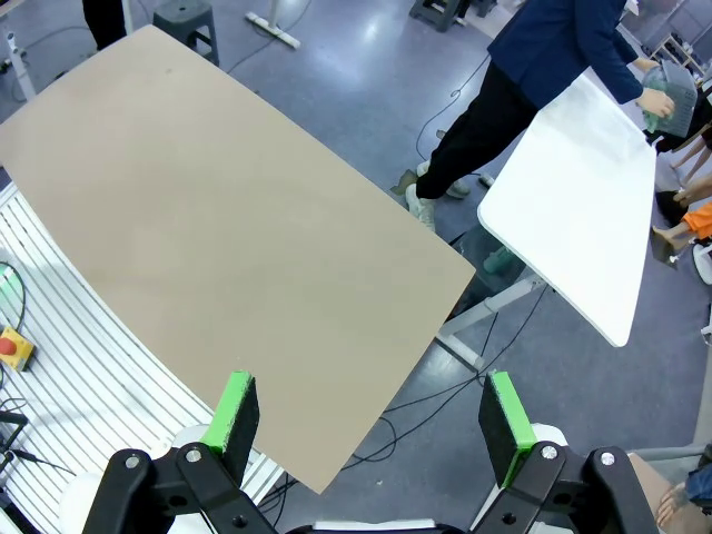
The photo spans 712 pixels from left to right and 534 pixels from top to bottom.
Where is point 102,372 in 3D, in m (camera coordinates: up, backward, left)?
(-0.208, -0.743, 0.555)

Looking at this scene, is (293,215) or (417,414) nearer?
(293,215)

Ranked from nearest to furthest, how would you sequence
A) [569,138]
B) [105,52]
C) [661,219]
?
[105,52] → [569,138] → [661,219]

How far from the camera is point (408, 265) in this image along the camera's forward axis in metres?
0.87

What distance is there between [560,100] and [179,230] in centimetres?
141.2

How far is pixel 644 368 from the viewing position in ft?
6.94

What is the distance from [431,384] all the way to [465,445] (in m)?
0.33

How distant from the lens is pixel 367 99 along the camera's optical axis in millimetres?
2257

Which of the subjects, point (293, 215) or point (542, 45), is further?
point (542, 45)

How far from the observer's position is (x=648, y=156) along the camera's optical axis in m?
1.42

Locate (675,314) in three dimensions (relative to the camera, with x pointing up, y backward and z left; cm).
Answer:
(-28.8, -240.3, -244.7)

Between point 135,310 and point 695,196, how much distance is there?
12.428ft

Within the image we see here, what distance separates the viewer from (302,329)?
75.8 cm

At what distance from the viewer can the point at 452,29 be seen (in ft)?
9.41

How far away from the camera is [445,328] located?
1.71 metres

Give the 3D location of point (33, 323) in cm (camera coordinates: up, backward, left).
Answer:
(-10.9, -72.5, 75.8)

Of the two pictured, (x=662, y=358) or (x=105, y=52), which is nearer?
(x=105, y=52)

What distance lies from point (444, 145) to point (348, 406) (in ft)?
4.07

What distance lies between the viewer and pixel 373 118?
2.21 metres

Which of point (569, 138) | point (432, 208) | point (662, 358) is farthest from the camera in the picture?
point (662, 358)

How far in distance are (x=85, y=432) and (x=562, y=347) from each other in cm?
214.0

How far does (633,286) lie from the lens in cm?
107.7

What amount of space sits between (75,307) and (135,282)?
9.38 inches
